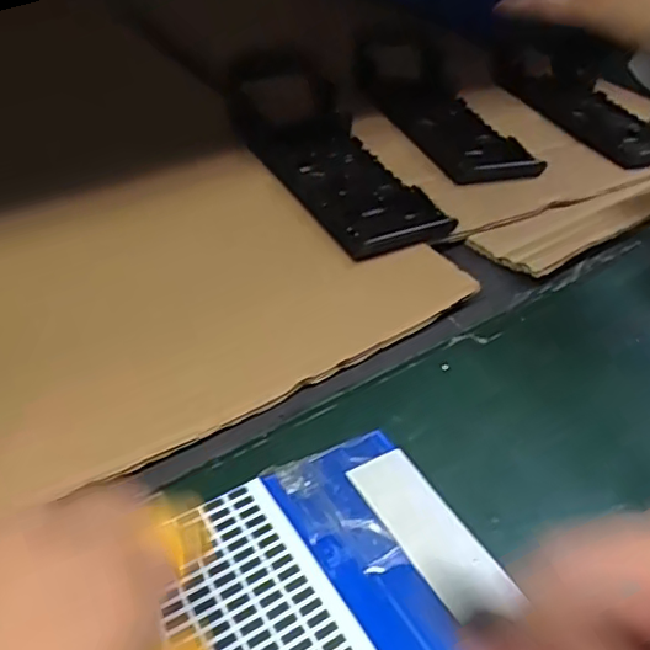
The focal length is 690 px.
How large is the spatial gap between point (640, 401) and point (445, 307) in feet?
0.397

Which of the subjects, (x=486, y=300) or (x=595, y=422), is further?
(x=486, y=300)

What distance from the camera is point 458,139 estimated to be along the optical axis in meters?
0.560

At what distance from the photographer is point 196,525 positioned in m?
0.276

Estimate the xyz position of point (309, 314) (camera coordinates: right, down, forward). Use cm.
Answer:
(-0.9, -0.6, 39.5)

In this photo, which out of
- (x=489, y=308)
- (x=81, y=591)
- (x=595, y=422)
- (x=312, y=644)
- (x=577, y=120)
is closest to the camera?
(x=81, y=591)

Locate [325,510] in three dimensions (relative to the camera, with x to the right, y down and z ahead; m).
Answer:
(0.000, 0.078, 0.290)

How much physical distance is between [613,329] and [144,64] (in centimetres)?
39.9

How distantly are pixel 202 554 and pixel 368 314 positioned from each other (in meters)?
0.175

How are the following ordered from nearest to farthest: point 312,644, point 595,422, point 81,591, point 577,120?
point 81,591 < point 312,644 < point 595,422 < point 577,120

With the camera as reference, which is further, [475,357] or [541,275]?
[541,275]

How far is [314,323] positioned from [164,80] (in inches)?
10.79

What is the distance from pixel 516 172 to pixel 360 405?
0.269 metres

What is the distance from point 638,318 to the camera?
43.7cm

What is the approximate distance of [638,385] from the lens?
392 millimetres

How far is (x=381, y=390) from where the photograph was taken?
35.7cm

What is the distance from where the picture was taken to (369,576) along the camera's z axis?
0.269 m

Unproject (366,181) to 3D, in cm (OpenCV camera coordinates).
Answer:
(2.9, -10.1, 48.4)

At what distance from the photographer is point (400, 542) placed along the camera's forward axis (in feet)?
0.931

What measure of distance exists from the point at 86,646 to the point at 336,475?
173mm

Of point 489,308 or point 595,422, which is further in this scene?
point 489,308

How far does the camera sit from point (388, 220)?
0.447 meters

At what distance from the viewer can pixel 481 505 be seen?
312mm
